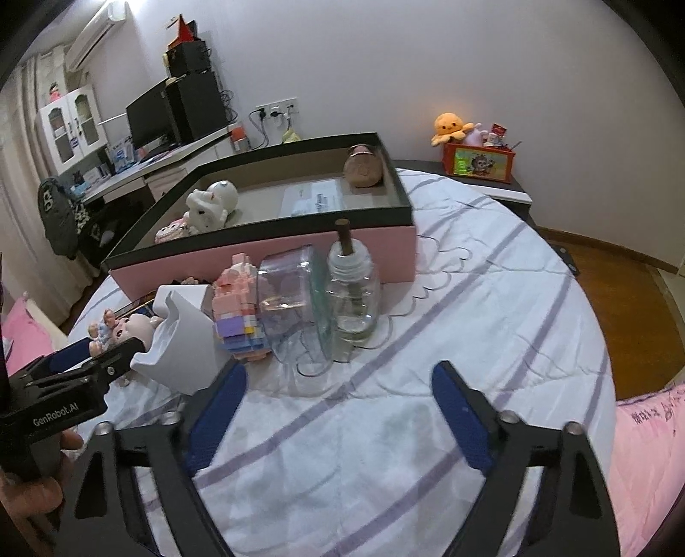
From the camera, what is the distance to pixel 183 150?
2.910 feet

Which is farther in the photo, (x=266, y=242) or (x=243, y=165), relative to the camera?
(x=243, y=165)

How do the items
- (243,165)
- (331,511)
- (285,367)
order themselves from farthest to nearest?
(243,165)
(285,367)
(331,511)

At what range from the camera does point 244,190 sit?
1.153 ft

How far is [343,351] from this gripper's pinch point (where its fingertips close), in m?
0.025

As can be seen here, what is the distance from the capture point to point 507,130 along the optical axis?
911mm

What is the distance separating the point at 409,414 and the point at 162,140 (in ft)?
6.477

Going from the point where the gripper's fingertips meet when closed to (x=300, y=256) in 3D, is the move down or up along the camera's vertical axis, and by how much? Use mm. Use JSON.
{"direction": "up", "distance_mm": 57}

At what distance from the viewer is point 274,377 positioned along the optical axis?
0.148 metres

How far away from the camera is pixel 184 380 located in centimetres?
12.9

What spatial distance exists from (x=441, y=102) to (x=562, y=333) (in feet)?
4.245

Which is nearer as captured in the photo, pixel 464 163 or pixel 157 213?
pixel 157 213

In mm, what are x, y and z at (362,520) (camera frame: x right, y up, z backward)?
(11, -101, -85)

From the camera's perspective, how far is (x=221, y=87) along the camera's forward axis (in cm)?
103.6

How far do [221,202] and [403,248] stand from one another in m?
0.212

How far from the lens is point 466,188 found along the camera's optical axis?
276 millimetres

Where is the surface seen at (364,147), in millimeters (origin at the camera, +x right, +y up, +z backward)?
(34, 182, -292)

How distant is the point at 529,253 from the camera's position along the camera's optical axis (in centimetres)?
18.6

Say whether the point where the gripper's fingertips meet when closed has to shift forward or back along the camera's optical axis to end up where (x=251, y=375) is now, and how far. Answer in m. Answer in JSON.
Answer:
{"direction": "forward", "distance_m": 0.021}

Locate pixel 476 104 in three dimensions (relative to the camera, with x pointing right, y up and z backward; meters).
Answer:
(0.672, 0.912, -0.895)

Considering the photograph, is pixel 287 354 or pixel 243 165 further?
pixel 243 165

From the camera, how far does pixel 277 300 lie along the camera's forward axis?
0.434ft

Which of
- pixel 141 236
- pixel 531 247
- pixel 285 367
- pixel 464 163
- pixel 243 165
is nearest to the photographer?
pixel 285 367

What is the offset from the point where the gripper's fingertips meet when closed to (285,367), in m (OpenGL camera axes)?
(-0.032, -0.007, -0.023)

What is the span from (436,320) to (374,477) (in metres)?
0.101

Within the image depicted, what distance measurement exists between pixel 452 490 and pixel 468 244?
0.612 ft

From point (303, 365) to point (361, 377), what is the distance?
0.035 meters
